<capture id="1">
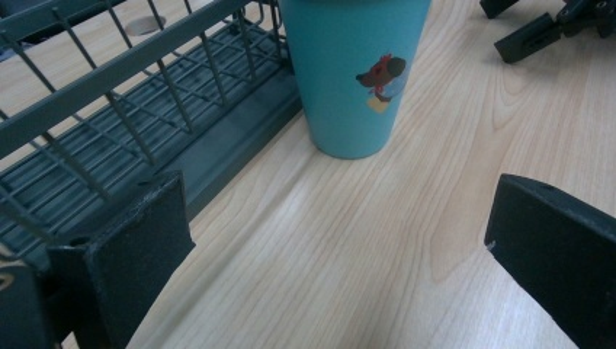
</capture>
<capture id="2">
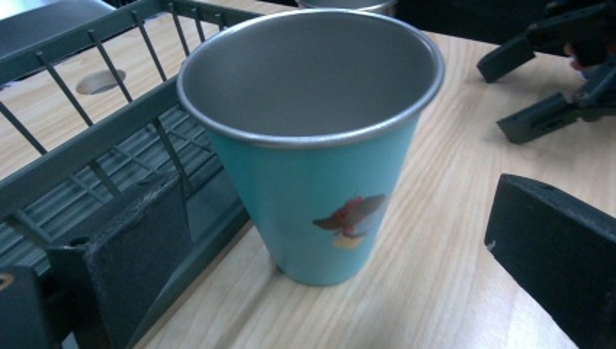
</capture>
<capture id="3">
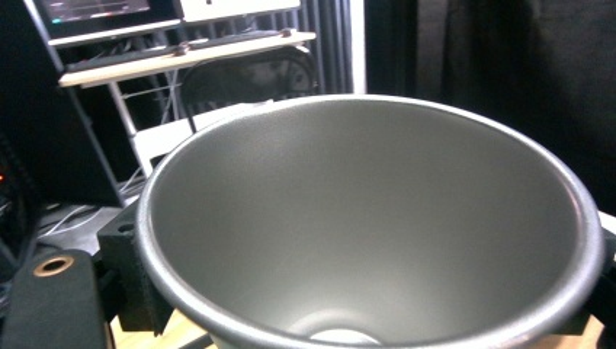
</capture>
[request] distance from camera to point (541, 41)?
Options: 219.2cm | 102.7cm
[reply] 102.7cm
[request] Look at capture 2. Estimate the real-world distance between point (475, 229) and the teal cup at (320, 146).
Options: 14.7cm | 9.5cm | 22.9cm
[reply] 14.7cm
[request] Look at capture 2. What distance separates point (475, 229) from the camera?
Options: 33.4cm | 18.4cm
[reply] 18.4cm
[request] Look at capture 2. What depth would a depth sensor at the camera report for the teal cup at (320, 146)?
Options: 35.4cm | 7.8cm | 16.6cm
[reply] 7.8cm
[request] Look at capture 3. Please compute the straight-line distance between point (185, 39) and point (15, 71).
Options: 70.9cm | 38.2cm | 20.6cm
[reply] 70.9cm
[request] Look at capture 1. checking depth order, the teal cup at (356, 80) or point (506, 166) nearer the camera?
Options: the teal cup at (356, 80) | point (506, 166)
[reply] the teal cup at (356, 80)
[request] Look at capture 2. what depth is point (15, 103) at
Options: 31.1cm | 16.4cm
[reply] 31.1cm
